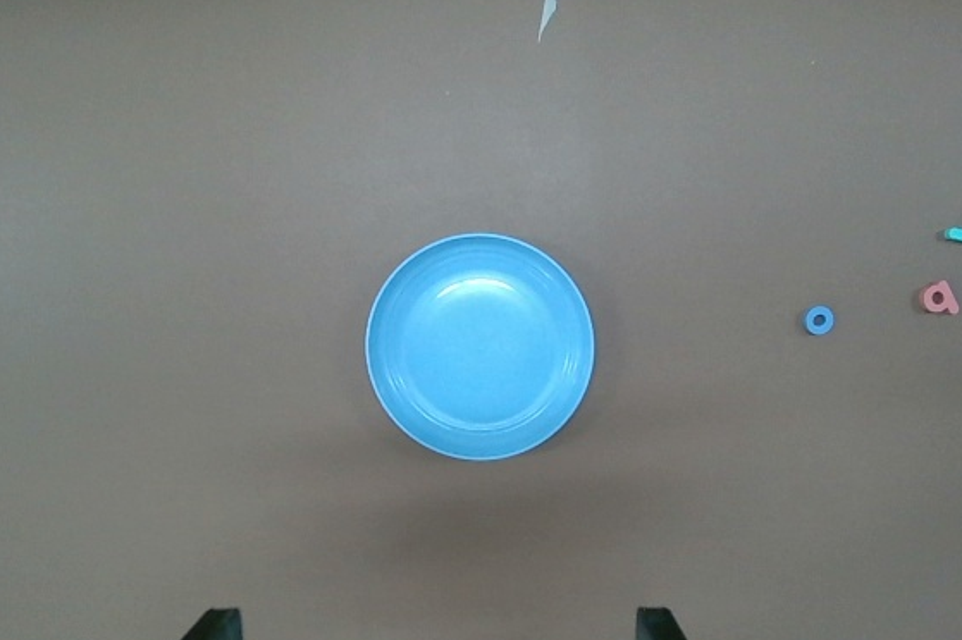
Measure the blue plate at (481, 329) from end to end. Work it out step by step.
True span ≈ 19.6 cm
Endpoints: (365, 346), (592, 346)
Span in pixels = 592 - 365 = 227 px
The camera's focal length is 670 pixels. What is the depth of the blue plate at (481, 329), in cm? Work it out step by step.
Depth = focal length · true span / span in pixels = 670 · 19.6 / 227 = 57.9 cm
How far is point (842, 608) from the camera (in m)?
0.627
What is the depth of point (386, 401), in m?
0.583
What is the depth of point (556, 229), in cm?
58.3
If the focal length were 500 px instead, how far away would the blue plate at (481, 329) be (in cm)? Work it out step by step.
Depth = focal length · true span / span in pixels = 500 · 19.6 / 227 = 43.2 cm
